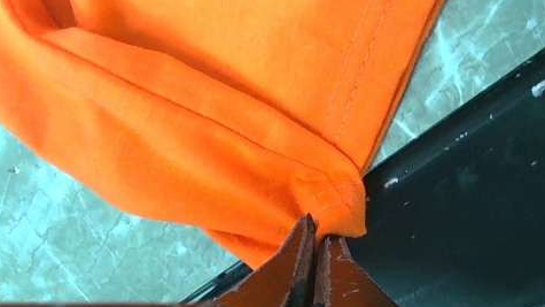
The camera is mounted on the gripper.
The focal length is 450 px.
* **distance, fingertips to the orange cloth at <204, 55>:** 3 inches.
